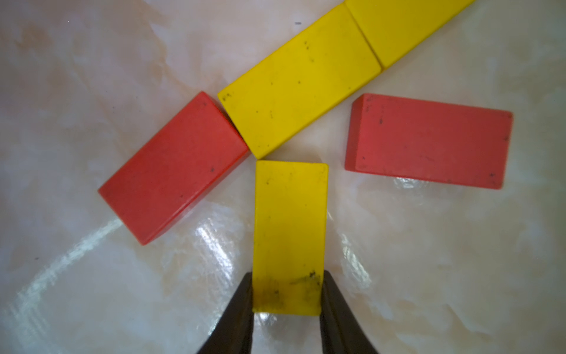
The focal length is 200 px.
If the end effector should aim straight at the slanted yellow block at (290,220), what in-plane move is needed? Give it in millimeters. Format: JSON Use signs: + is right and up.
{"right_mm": 2, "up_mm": 34}

